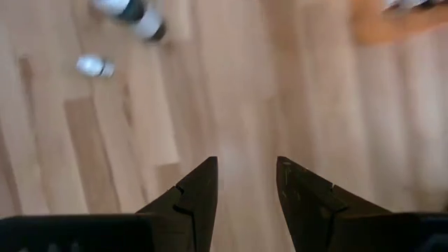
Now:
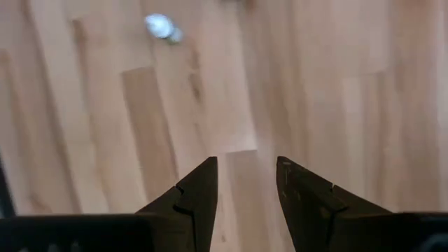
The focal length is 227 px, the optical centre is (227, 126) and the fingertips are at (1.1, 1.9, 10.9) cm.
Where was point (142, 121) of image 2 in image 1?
[83, 141]
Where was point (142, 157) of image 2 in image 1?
[83, 173]
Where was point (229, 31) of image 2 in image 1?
[153, 67]
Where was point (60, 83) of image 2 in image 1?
[7, 111]
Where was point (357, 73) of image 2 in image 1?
[252, 100]
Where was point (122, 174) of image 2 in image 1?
[65, 189]
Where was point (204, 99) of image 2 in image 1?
[134, 122]
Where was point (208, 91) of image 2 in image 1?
[137, 115]
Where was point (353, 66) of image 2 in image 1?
[248, 94]
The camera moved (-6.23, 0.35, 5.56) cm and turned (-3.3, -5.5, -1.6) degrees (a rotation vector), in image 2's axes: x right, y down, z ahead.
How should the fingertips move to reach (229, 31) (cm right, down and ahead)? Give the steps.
Match in image 1: (153, 67)
Lens distortion: small
Corrected for the turn = (153, 67) rotated by (3.3, 5.5, 1.6) degrees = (177, 53)
Shift in x = 177 − 229 = -52 px
Pixels from centre = 177 − 227 = -50 px
Depth = (focal length × move right − pixels from centre × move ahead) / shift = (227 × (-6.23) − (-50) × 5.56) / (-52) = (-1414.21 − (-278)) / (-52) = -1136.21 / (-52) = 21.9 cm
Right of the camera = (x − centre x) × depth / focal length = (229 − 227) × 21.9 / 227 = 0.2 cm
Down from the camera = (y − centre y) × depth / focal length = (31 − 126) × 21.9 / 227 = -9.2 cm
Offset = (right, down, depth) − fingertips = (0.2, -9.2, 21.9) − (1.1, 1.9, 10.9) = (-0.9, -11.1, 11.0) cm
Between the fingers? no
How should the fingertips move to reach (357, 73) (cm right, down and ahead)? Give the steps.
Match in image 1: (252, 100)
Lens distortion: small
Corrected for the turn = (252, 100) rotated by (3.3, 5.5, 1.6) degrees = (276, 87)
Shift in x = 276 − 357 = -81 px
Pixels from centre = 276 − 227 = 49 px
Depth = (focal length × move right − pixels from centre × move ahead) / shift = (227 × (-6.23) − 49 × 5.56) / (-81) = (-1414.21 − 272.44) / (-81) = -1686.65 / (-81) = 20.8 cm
Right of the camera = (x − centre x) × depth / focal length = (357 − 227) × 20.8 / 227 = 11.9 cm
Down from the camera = (y − centre y) × depth / focal length = (73 − 126) × 20.8 / 227 = -4.9 cm
Offset = (right, down, depth) − fingertips = (11.9, -4.9, 20.8) − (1.1, 1.9, 10.9) = (10.8, -6.8, 9.9) cm
Between the fingers? no
